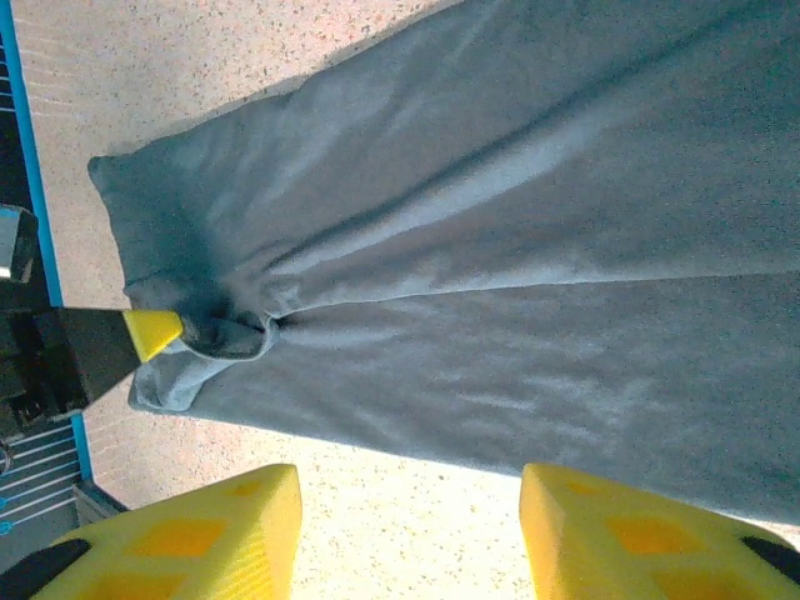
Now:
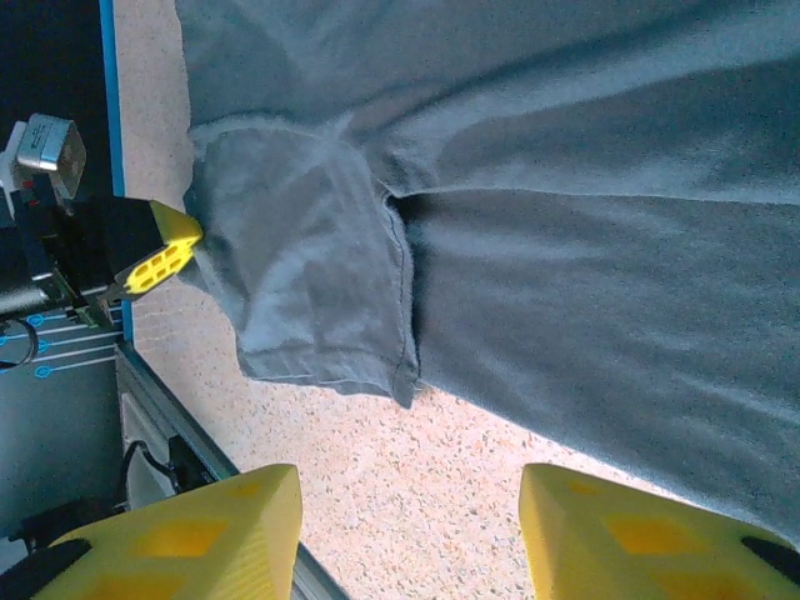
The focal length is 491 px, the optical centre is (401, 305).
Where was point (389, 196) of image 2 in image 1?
[271, 319]
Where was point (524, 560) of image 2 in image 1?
[420, 554]
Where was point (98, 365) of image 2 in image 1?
[57, 510]
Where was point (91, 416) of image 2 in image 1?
hidden
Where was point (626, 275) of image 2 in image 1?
[418, 342]
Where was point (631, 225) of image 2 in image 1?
[413, 312]
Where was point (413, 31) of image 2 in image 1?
[269, 211]
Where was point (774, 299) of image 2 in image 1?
[486, 340]
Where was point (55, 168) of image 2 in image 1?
moved
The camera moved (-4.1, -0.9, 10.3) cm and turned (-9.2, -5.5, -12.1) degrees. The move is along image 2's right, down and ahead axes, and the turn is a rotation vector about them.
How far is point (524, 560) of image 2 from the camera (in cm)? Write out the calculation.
In image 1: (420, 554)
Lens distortion: small
Without the rotation = (420, 554) rotated by (9.2, 5.5, 12.1) degrees = (423, 466)
Shift in x = 423 - 524 = -101 px
Pixels from centre = 423 - 401 = 22 px
Depth = (focal length · move right - pixels from centre · move ahead) / shift = (491 · (-4.1) - 22 · 10.3) / (-101) = (-2013.1 - 226.6) / (-101) = -2239.7 / (-101) = 22.2 cm
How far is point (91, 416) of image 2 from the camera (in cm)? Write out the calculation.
In image 1: hidden, so can't triangulate
Depth by eye ≈ 68.6 cm
